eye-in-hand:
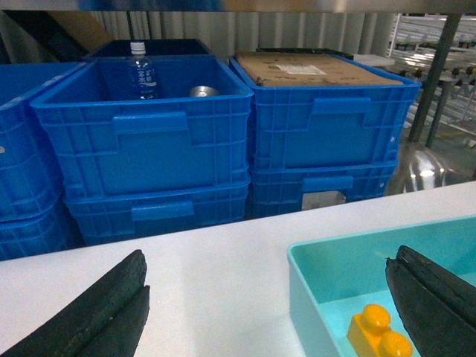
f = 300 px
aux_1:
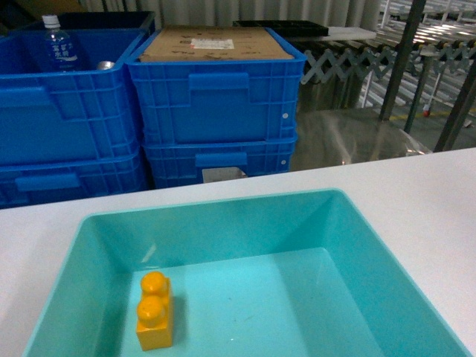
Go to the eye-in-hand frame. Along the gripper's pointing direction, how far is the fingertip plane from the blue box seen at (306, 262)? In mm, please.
171 millimeters
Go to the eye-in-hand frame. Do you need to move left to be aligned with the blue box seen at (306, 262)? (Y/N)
N
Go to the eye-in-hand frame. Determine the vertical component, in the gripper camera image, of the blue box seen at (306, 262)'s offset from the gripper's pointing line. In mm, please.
down 174 millimeters
